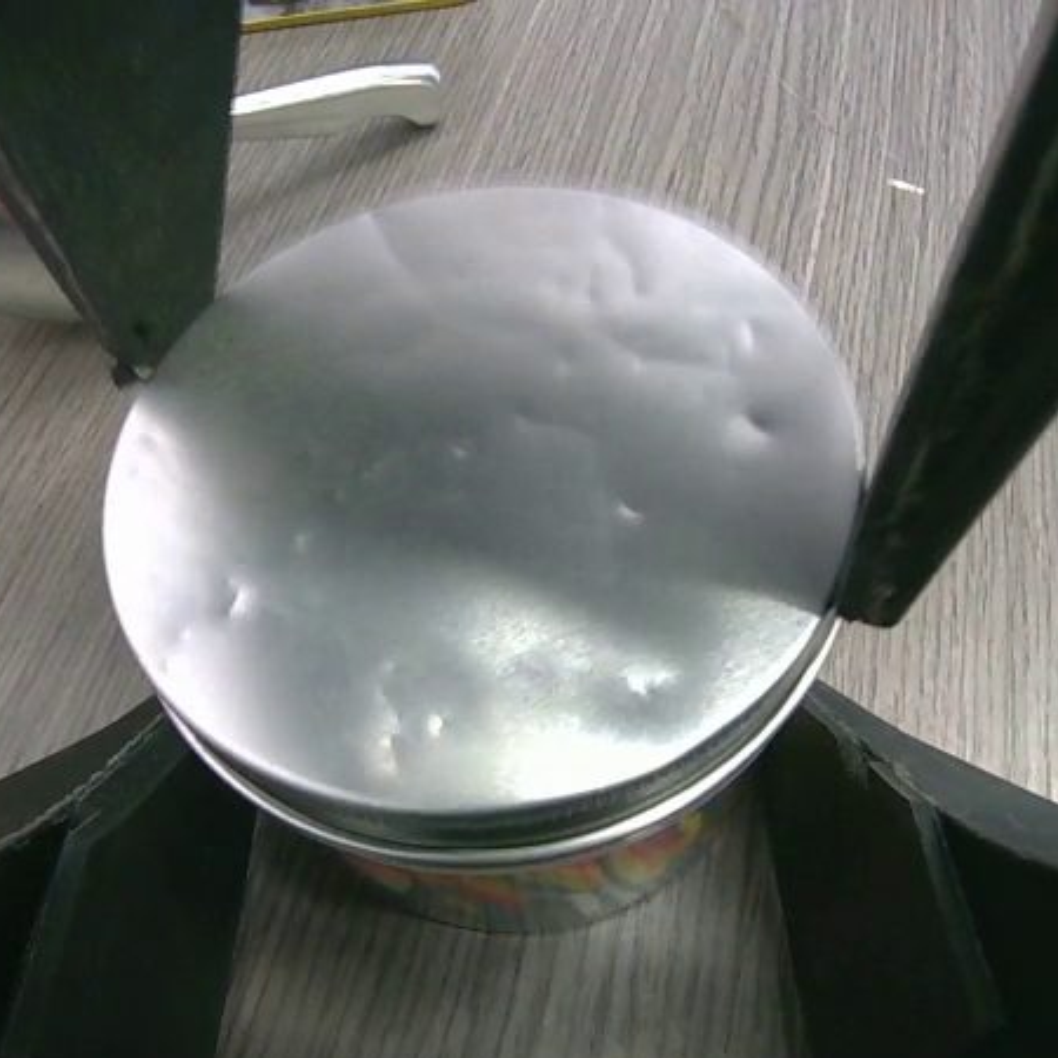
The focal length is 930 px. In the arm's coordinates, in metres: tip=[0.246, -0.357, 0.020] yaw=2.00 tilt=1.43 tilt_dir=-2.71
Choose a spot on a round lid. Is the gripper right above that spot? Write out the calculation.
Round lid: at (483, 492)
Where the gripper would land: (515, 682)
Offset right in the picture: about 0.001 m
Offset up in the picture: about -0.006 m (measured in the arm's xy plane; from this camera angle, the point appears above the landing spot)
Picture right, in the arm's axes = (cos(yaw), sin(yaw)) = (cos(2.00), sin(2.00)) = (-0.416, 0.909)
Picture up, in the arm's axes = (-sin(yaw), cos(yaw)) = (-0.909, -0.416)
Move = offset right * picture right + offset up * picture up = 0.001 * (-0.416, 0.909) + (-0.006) * (-0.909, -0.416) = (0.005, 0.003) m
New position = tip + move = (0.246, -0.357) + (0.005, 0.003) = (0.251, -0.354) m
Length of the move = sqrt(0.005^2 + 0.003^2) = 0.006 m
Lined up (within 0.02 m)? 0.006 < 0.02, so yes
